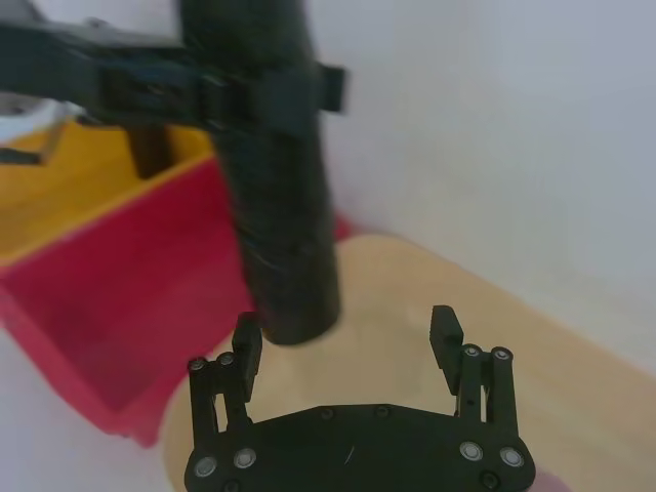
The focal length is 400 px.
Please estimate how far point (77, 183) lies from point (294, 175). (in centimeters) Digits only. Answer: 45
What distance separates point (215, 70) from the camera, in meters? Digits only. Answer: 0.13
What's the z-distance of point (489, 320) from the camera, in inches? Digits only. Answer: 13
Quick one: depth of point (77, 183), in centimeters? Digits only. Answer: 48
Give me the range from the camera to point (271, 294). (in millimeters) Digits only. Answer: 180
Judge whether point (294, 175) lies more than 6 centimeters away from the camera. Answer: yes
